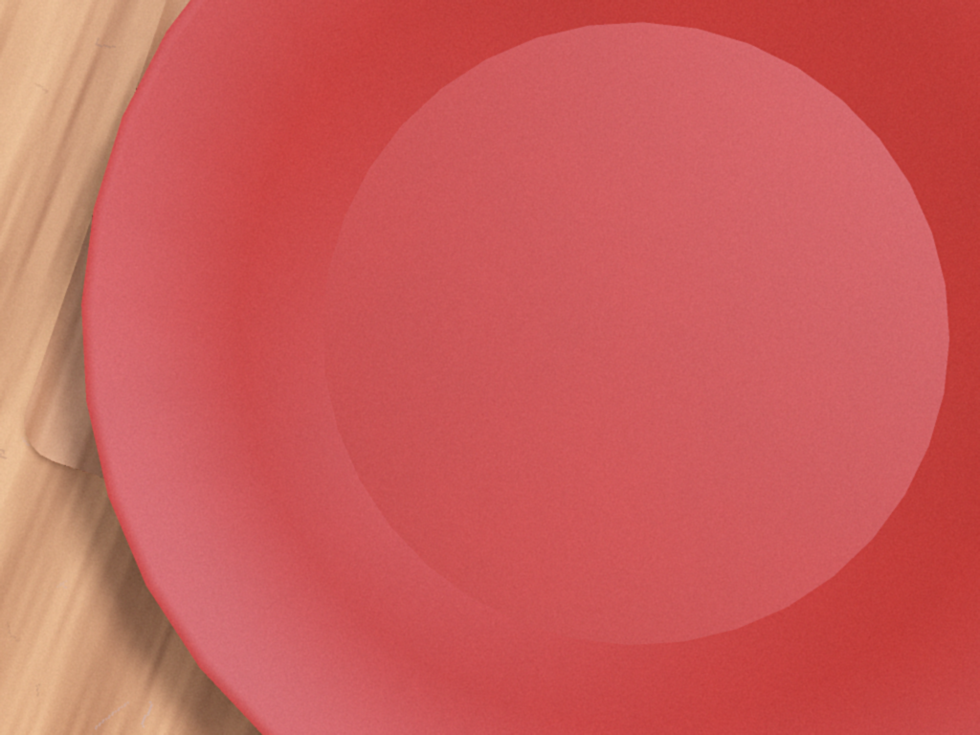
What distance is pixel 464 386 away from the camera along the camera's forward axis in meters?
0.877

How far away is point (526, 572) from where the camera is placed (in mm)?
873

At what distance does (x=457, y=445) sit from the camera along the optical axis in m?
0.876

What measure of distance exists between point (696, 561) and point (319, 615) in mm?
83

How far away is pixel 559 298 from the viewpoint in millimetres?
880

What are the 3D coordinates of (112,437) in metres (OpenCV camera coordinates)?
(-0.080, 0.015, 0.856)

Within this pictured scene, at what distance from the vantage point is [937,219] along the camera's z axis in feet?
2.891

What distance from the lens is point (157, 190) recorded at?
866 millimetres

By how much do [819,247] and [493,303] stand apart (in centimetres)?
7.2

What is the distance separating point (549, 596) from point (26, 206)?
144mm

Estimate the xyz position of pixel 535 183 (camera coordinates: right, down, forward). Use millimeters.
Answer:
(10, -40, 882)

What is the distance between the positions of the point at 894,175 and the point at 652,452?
0.081 metres

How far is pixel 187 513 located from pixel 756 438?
125mm

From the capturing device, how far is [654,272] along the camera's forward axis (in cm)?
88.0

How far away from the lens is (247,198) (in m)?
0.874

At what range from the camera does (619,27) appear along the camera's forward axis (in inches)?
34.90

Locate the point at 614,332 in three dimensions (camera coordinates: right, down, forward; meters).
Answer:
(0.027, -0.008, 0.879)

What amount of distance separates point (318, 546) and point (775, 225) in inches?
4.81
